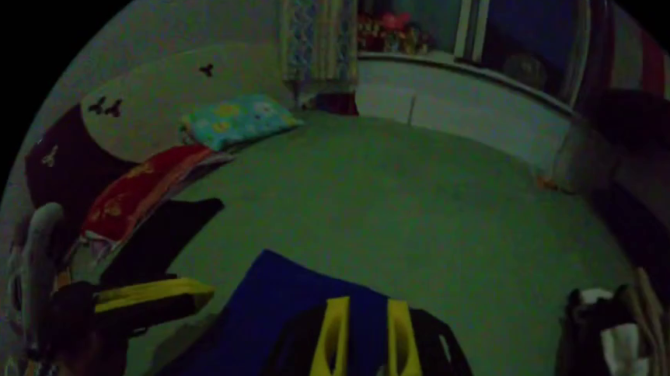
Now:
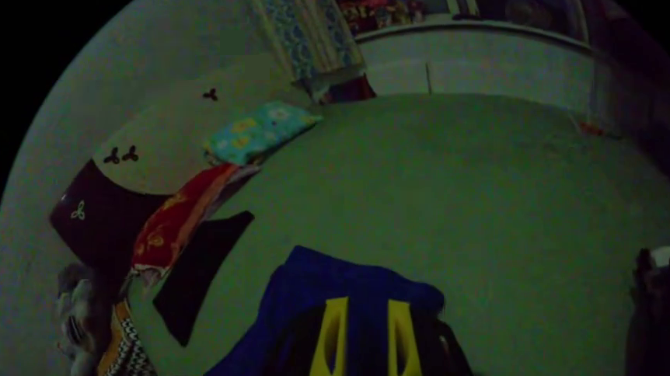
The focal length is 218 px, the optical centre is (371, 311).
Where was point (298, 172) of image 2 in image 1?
[272, 172]
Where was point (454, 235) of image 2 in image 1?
[416, 263]
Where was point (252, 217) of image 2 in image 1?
[221, 206]
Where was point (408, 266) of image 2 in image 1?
[374, 284]
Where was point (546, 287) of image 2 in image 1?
[488, 316]
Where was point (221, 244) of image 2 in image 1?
[184, 228]
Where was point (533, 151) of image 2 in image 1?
[492, 199]
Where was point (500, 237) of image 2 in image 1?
[454, 270]
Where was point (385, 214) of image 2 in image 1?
[356, 233]
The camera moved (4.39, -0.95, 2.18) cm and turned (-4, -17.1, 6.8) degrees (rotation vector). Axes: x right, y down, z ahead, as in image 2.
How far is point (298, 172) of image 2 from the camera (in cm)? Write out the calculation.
In image 1: (272, 172)
Lens distortion: too large to triangulate
Depth ~ 57.4 cm
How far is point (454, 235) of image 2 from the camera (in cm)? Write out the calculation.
In image 1: (416, 263)
Lens distortion: too large to triangulate
Depth ~ 29.1 cm
